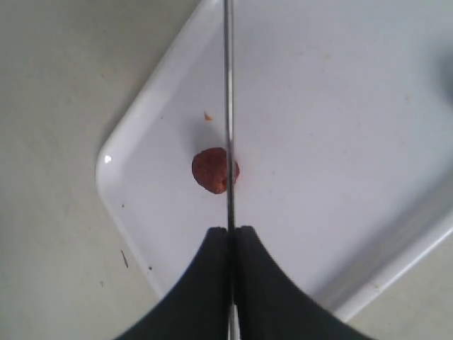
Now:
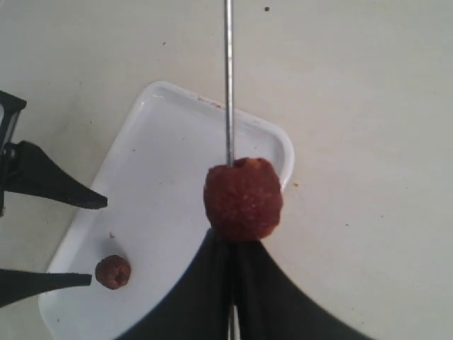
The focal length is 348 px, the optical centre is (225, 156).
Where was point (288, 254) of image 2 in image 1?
out of view
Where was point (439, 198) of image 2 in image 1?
out of view
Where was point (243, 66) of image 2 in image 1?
out of view
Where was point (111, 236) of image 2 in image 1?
[207, 117]
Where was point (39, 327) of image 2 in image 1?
[94, 204]
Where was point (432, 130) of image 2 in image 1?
out of view
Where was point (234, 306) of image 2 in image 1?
on the gripper
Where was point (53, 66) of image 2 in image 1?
out of view
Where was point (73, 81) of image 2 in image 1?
out of view
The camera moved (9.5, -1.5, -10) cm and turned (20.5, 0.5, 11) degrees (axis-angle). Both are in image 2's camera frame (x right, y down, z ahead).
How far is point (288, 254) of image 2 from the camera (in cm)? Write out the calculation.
Same point in image 1: out of view, so can't triangulate
Estimated depth ≈ 22.9 cm
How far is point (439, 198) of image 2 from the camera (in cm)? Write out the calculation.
Same point in image 1: out of view, so can't triangulate
Estimated depth ≈ 19.1 cm
